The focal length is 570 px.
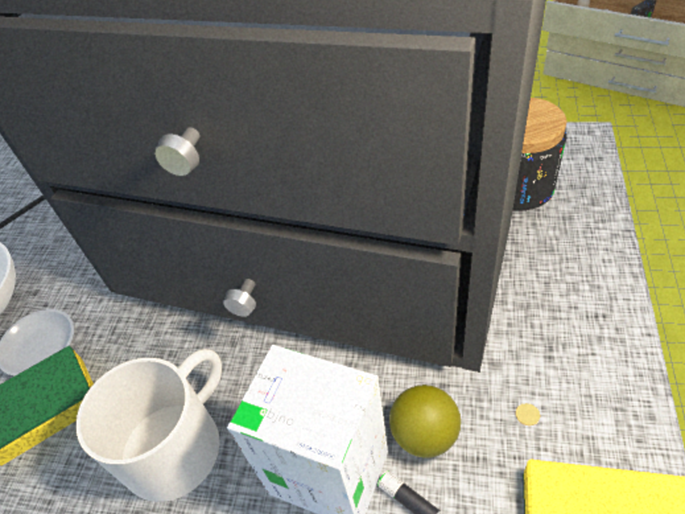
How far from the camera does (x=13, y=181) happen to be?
0.778 metres

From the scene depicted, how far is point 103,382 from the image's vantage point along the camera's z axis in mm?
452

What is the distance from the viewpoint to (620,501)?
1.313 ft

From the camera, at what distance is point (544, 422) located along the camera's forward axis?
1.550 feet

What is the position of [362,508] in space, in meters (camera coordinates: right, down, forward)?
(0.015, 0.188, 0.422)

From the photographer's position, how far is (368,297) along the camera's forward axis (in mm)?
455

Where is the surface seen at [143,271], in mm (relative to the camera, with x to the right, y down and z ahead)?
(-191, 14, 541)

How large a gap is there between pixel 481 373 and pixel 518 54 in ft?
1.001

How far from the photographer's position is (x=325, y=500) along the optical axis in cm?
40.1

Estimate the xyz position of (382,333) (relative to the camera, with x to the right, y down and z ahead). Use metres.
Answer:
(0.034, 0.066, 0.489)

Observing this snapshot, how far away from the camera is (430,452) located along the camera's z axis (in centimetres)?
43.3

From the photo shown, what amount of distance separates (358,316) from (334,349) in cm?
7.5

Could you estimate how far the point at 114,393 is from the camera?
46.6 cm

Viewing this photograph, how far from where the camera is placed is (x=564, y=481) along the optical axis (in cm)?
41.3
